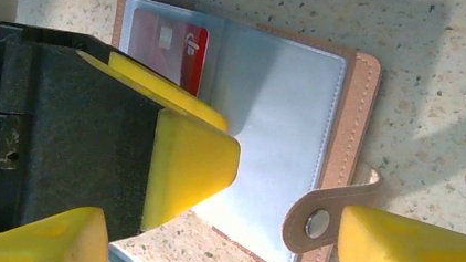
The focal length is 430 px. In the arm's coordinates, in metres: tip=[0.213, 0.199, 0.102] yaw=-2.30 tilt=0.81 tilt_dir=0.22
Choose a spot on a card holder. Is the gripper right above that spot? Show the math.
Card holder: at (269, 224)
Spot straight below the gripper: (380, 155)
Offset right in the picture: about -0.048 m
Offset up in the picture: about -0.038 m
Picture right, in the arm's axes = (cos(yaw), sin(yaw)) = (cos(-2.30), sin(-2.30)) = (-0.666, -0.746)
Picture up, in the arm's axes = (-sin(yaw), cos(yaw)) = (0.746, -0.666)
Move = offset right * picture right + offset up * picture up = -0.048 * (-0.666, -0.746) + (-0.038) * (0.746, -0.666) = (0.004, 0.061) m
Target = tip + move = (0.213, 0.199) + (0.004, 0.061) = (0.217, 0.260) m
Distance to move = sqrt(0.004^2 + 0.061^2) = 0.061 m
Lined up (within 0.02 m)? 0.061 >= 0.02, so no
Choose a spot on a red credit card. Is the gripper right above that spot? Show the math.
Red credit card: at (171, 46)
Spot straight below the gripper: (380, 155)
Offset right in the picture: about -0.100 m
Offset up in the picture: about 0.042 m
Picture right, in the arm's axes = (cos(yaw), sin(yaw)) = (cos(-2.30), sin(-2.30)) = (-0.666, -0.746)
Picture up, in the arm's axes = (-sin(yaw), cos(yaw)) = (0.746, -0.666)
Move = offset right * picture right + offset up * picture up = -0.100 * (-0.666, -0.746) + 0.042 * (0.746, -0.666) = (0.098, 0.047) m
Target = tip + move = (0.213, 0.199) + (0.098, 0.047) = (0.311, 0.246) m
Distance to move = sqrt(0.098^2 + 0.047^2) = 0.109 m
Lined up (within 0.02 m)? 0.109 >= 0.02, so no
